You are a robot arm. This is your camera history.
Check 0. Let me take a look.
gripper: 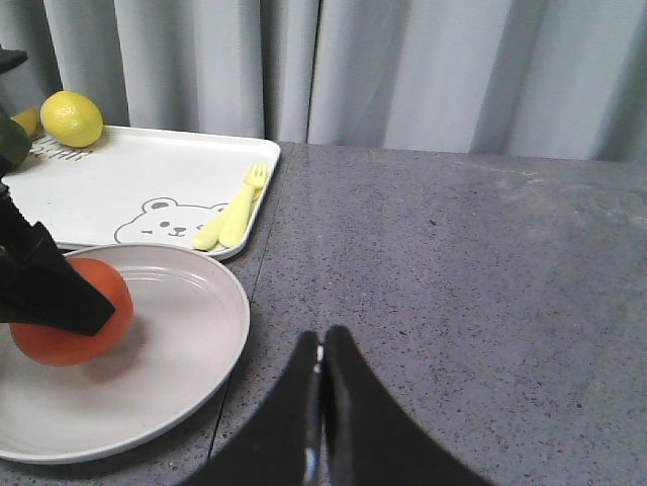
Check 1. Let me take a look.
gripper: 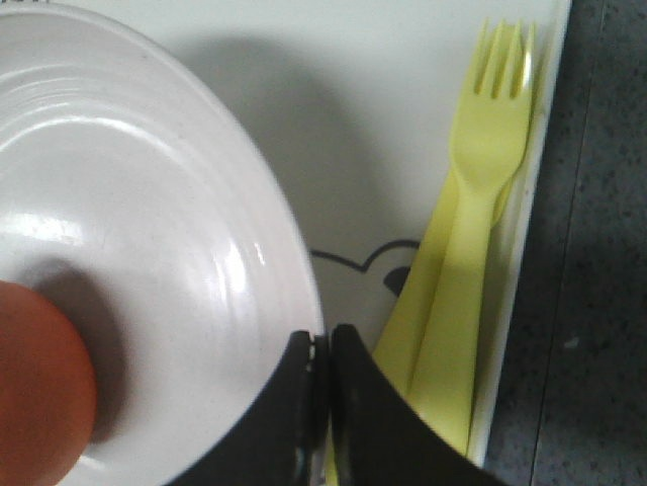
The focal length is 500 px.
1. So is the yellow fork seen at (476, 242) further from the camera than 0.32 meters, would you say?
No
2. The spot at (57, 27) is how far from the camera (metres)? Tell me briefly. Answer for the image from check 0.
It's about 0.648 meters away.
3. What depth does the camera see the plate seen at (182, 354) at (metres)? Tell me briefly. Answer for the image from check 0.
Around 0.359 meters.
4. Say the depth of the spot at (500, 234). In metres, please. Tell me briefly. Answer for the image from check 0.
Approximately 0.521 meters.
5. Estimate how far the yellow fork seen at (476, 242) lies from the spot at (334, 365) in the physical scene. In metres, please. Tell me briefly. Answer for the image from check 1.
Around 0.089 meters.
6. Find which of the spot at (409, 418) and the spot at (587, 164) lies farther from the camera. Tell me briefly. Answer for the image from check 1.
The spot at (587, 164), it's more distant.
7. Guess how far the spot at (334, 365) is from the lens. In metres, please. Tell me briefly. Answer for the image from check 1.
I'd estimate 0.098 meters.
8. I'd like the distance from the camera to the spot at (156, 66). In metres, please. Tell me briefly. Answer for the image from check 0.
0.670 meters from the camera.
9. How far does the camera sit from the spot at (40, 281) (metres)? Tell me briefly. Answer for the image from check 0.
Roughly 0.266 meters.
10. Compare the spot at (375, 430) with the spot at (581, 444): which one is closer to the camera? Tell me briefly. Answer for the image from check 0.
The spot at (375, 430), by the look of it.
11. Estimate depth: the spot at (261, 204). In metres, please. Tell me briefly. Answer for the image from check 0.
Looks like 0.531 meters.
